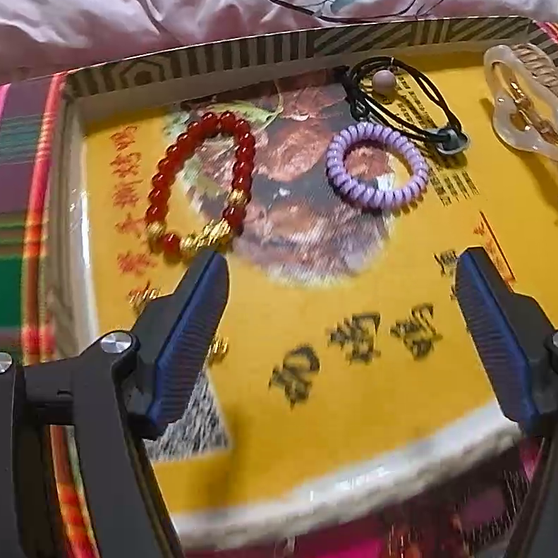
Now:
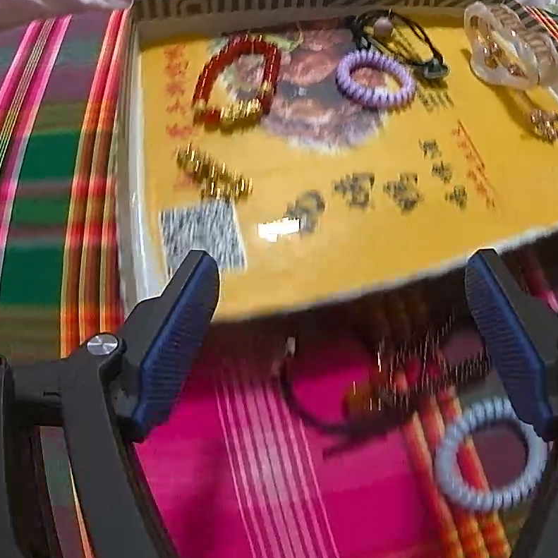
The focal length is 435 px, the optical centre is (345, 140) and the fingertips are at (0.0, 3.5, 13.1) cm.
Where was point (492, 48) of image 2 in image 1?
[519, 100]
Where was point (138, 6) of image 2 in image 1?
[74, 80]
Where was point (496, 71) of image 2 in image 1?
[525, 134]
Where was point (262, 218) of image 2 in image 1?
[242, 385]
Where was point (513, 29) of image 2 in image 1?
[547, 84]
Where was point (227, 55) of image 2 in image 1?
[187, 141]
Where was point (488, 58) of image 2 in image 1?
[515, 114]
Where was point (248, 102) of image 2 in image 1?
[214, 224]
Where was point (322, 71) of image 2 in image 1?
[308, 155]
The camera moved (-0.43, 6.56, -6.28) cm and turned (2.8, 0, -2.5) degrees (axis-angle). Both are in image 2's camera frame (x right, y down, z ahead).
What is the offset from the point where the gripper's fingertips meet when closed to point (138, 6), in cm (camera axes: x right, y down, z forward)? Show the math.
In image 1: (74, 80)
Lens distortion: too large to triangulate
Depth by eye: about 27.0 cm
Right of the camera: about -14.5 cm
Down from the camera: about -9.4 cm
Offset = (right, down, depth) - fingertips = (-14.5, -9.4, 27.0) - (0.0, 3.5, 13.1) = (-14.5, -12.9, 13.9) cm
Between the fingers? no
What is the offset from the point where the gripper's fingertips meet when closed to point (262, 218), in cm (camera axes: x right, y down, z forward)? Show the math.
In image 1: (242, 385)
Lens distortion: too large to triangulate
Depth by eye: about 20.9 cm
Right of the camera = (x - centre x) * depth / focal length = (262 - 345) * 20.9 / 435 = -4.0 cm
Down from the camera = (y - centre y) * depth / focal length = (218 - 140) * 20.9 / 435 = 3.7 cm
Offset = (right, down, depth) - fingertips = (-4.0, 3.7, 20.9) - (0.0, 3.5, 13.1) = (-4.0, 0.2, 7.8) cm
Between the fingers? no
